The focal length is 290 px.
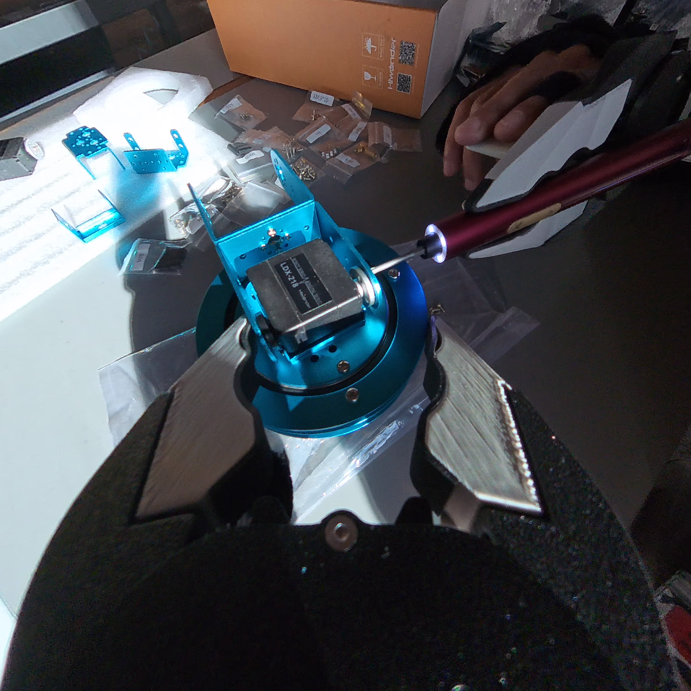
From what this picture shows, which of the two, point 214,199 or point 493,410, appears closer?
point 493,410

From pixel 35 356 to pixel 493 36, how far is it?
0.61 m

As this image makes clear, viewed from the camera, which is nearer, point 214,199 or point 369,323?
point 369,323

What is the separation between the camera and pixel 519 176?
0.445 feet

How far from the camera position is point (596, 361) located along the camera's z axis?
0.21m

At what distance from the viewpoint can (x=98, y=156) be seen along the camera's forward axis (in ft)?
1.08

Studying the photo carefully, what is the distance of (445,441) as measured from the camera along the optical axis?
0.07m

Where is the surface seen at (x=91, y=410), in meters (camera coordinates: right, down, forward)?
(-0.186, 0.048, 0.213)

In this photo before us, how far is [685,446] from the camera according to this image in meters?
0.20

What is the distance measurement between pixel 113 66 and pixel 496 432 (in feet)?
5.71

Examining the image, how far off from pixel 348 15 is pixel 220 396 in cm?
40.2

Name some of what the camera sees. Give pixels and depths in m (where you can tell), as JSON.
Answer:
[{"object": "blue bracket", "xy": [276, 228], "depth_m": 0.146}, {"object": "clear plastic bag", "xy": [486, 321]}, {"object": "orange cardboard box", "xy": [321, 45], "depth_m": 0.322}, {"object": "silver disc", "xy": [364, 290], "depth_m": 0.129}, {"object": "grey servo", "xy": [303, 295], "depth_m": 0.123}, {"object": "screwdriver", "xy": [523, 213], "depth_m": 0.144}]

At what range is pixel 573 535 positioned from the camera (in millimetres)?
55

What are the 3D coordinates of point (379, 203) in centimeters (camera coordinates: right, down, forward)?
(3.3, -13.9, 28.4)

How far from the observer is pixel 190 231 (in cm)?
27.1

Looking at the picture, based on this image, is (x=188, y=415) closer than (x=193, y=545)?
No

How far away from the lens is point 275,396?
13.2cm

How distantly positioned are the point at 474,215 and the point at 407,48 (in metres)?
0.27
